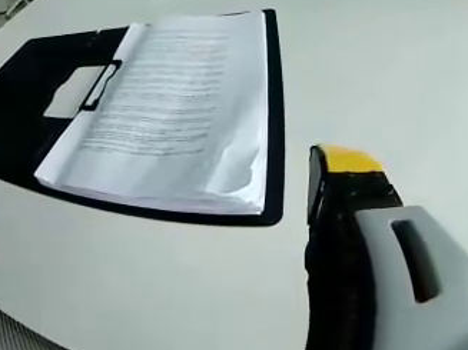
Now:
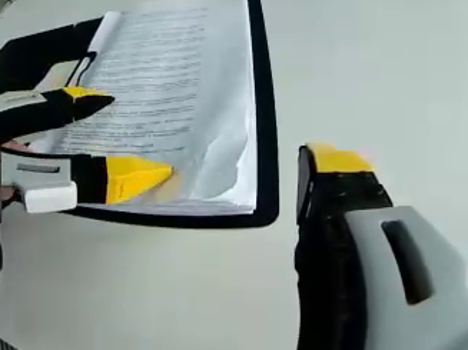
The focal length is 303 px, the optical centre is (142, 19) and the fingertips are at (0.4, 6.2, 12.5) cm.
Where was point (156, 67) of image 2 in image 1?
[180, 80]
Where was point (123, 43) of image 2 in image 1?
[148, 55]
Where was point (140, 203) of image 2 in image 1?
[160, 197]
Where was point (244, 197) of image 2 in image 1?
[256, 195]
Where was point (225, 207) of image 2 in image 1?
[237, 205]
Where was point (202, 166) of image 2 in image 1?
[218, 165]
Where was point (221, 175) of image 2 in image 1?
[236, 174]
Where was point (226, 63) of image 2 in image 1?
[244, 80]
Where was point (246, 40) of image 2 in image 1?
[263, 61]
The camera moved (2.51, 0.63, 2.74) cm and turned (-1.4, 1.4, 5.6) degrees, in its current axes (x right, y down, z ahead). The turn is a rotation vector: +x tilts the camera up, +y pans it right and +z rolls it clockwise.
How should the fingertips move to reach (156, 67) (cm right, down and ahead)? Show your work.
Same point in image 1: (180, 80)
Lens distortion: small
Corrected for the turn = (180, 80) rotated by (1.4, -1.4, -5.6) degrees = (178, 69)
Disparity in x = 178 - 156 = 22 px
Pixels from centre = 178 - 142 = 36 px
Depth = (focal length × move right - pixels from centre × move ahead) / disparity = (303 × 2.51 - 36 × 2.74) / 22 = (760.53 - 98.64) / 22 = 661.89 / 22 = 30.1 cm
Right of the camera = (x - centre x) × depth / focal length = (156 - 142) × 30.1 / 303 = 1.4 cm
Down from the camera = (y - centre y) × depth / focal length = (67 - 19) × 30.1 / 303 = 4.8 cm
From the fingertips = (right, down, depth) - fingertips = (1.4, 4.8, 30.1) - (0.4, 6.2, 12.5) = (1.0, -1.4, 17.6) cm
Would closing now pinch that exact spot? no
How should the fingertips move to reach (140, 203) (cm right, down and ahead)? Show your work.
Same point in image 1: (160, 197)
Lens distortion: too large to triangulate
Estimated depth ≈ 18.1 cm
Right of the camera ≈ -0.1 cm
Down from the camera ≈ 12.7 cm
From the fingertips = (right, down, depth) - fingertips = (-0.1, 12.7, 18.1) - (0.4, 6.2, 12.5) = (-0.5, 6.5, 5.6) cm
Would closing now pinch that exact spot? no
